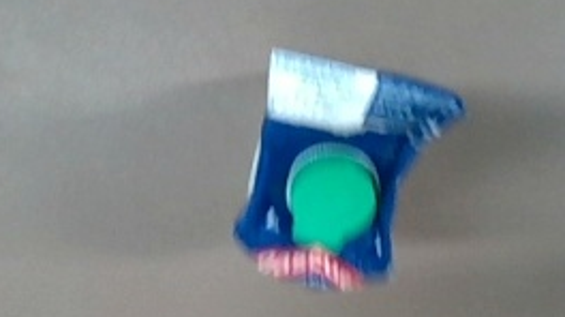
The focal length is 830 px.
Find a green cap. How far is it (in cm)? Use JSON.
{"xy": [334, 195], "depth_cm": 28.8}
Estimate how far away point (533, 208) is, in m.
0.48
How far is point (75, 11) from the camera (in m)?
0.46
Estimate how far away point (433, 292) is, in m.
0.49
